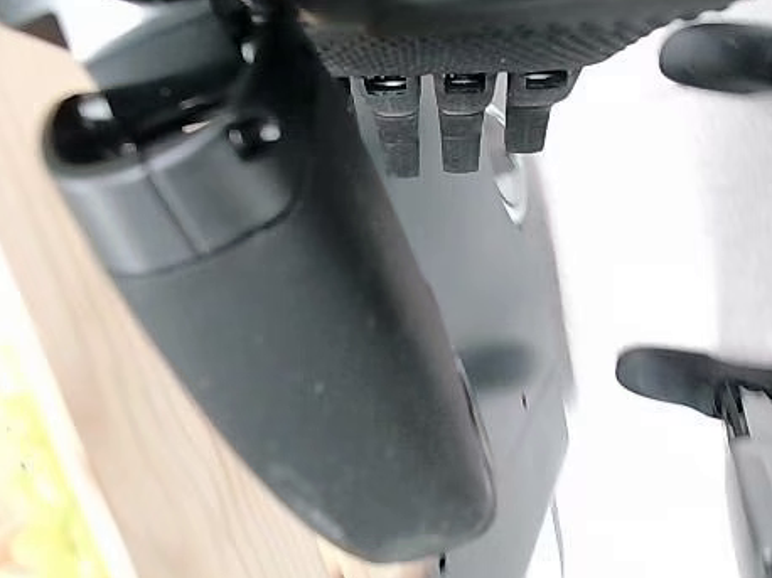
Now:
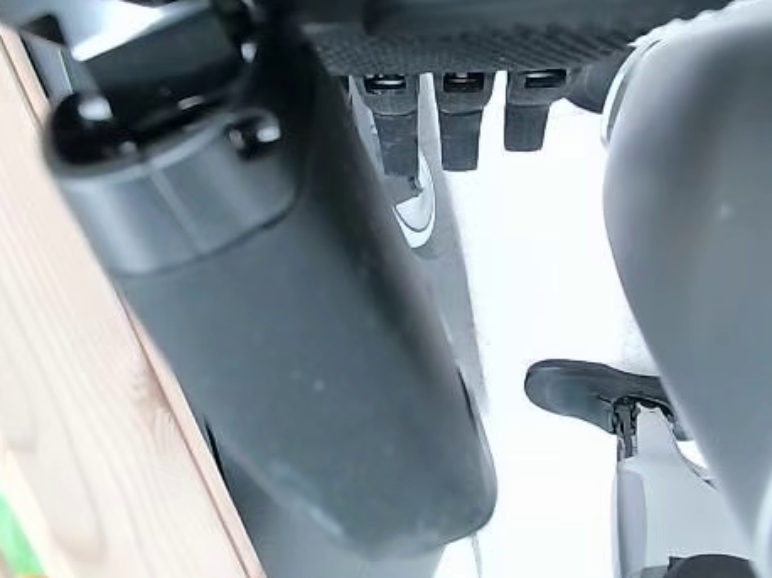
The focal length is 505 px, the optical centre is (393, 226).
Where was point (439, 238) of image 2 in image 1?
[531, 217]
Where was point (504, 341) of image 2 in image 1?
[593, 326]
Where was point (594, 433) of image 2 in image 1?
[695, 418]
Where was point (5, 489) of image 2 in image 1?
hidden
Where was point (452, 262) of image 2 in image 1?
[540, 244]
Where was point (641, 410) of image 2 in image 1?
[745, 393]
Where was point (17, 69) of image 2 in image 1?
hidden
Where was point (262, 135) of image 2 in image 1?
on the gripper
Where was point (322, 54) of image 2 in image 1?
on the gripper
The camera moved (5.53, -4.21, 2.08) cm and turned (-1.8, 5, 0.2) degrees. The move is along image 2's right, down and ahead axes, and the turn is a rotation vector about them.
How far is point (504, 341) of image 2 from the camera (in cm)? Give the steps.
Match in image 1: (593, 326)
Lens distortion: small
Without the rotation = (593, 326) rotated by (1.8, -5, -0.2) degrees = (543, 306)
Parallax in x = 543 − 504 = 39 px
Pixels from centre = 543 − 393 = 150 px
Depth = (focal length × move right − pixels from centre × move ahead) ÷ parallax = (505 × 5.53 − 150 × 2.08) ÷ 39 = (2792.65 − 312) ÷ 39 = 2480.65 ÷ 39 = 63.6 cm
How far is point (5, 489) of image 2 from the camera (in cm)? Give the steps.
Match in image 1: hidden, so can't triangulate
Depth by eye ≈ 19.0 cm
